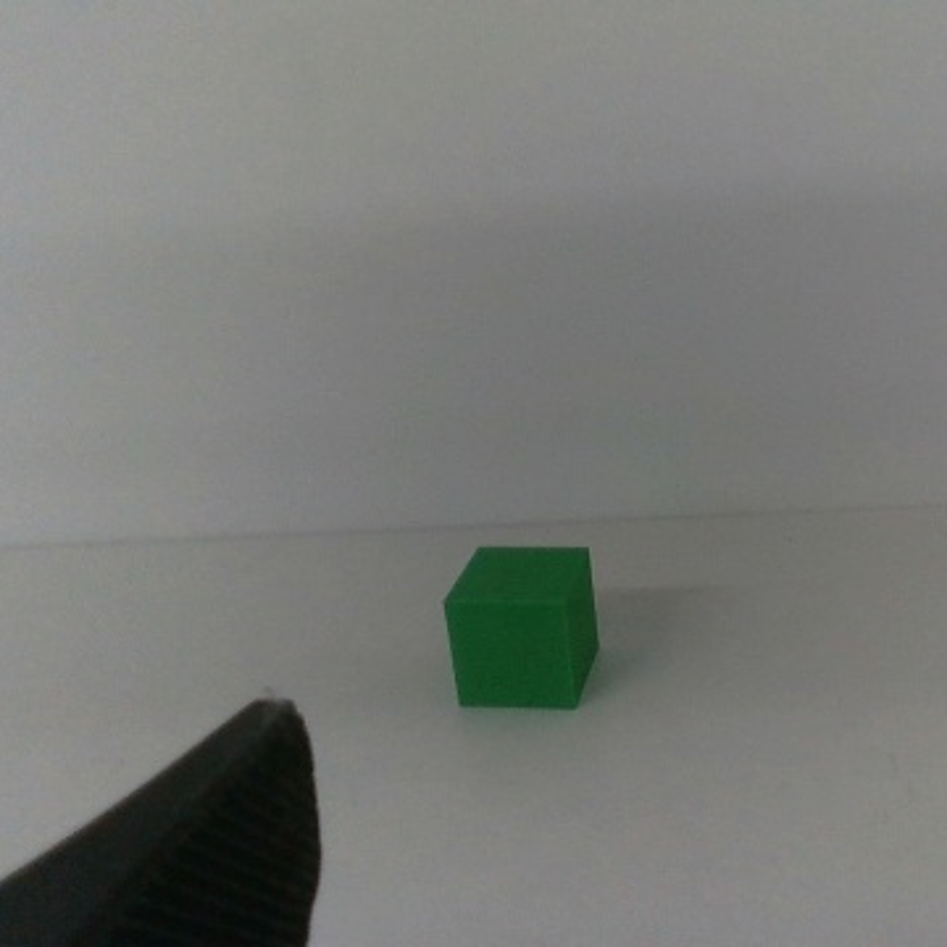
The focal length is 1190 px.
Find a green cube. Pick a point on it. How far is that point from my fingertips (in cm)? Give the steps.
Where the fingertips would meet: at (669, 800), depth: about 11.9 cm
Green cube: at (522, 627), depth: about 47.9 cm
Ahead = object depth - fingertip depth = 47.9 - 11.9 = 36.0 cm
Right of the fingertips: about -3.7 cm
Down from the fingertips: about 2.8 cm
Straight-line distance = sqrt(ahead^2 + right^2 + down^2) = sqrt(36.0^2 + (-3.7)^2 + 2.8^2) = 36.3 cm
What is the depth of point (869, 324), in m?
0.612
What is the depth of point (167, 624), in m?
0.595
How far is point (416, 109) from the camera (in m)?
0.582
